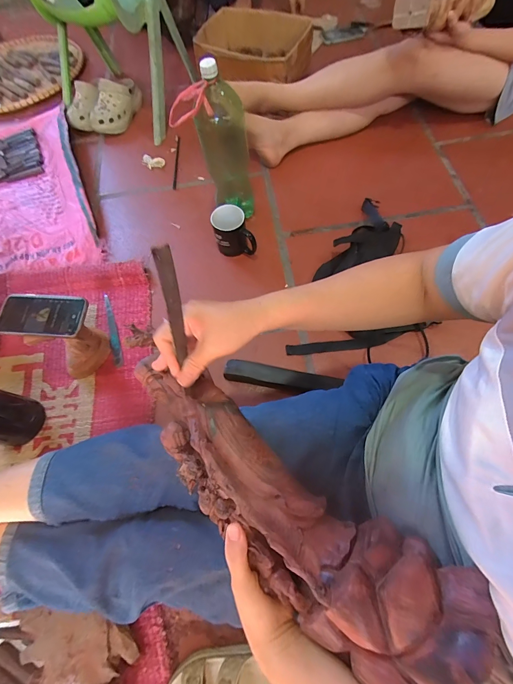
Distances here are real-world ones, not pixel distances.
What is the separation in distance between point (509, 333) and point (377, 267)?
0.15 m

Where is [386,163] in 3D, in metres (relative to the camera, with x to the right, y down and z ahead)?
(0.364, -0.499, 0.848)

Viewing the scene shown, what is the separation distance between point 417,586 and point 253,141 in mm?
975

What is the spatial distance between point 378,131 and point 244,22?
0.54 meters

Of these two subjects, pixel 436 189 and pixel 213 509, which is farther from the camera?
pixel 436 189

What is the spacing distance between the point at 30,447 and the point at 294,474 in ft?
1.86

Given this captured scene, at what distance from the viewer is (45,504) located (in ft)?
1.33

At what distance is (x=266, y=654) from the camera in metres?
0.28

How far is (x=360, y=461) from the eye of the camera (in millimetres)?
378

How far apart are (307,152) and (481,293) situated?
77.6 cm

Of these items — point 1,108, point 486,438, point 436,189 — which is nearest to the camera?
point 486,438

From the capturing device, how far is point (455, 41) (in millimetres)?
751

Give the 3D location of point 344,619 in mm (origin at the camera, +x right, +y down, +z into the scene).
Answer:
(72, 225, 246)

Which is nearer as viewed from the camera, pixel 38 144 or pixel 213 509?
pixel 213 509

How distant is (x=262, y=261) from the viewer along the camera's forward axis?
0.78 m

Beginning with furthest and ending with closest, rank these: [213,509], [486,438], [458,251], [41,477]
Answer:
[41,477] → [213,509] → [458,251] → [486,438]

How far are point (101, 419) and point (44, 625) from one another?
0.32 meters

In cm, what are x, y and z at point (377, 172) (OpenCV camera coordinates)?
(33.7, -47.0, 84.1)

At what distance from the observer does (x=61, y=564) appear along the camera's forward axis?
0.39 metres

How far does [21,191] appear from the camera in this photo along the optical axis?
0.89m

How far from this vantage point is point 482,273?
25.4cm

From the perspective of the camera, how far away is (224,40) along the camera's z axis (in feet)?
3.27

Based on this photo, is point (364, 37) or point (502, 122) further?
point (364, 37)
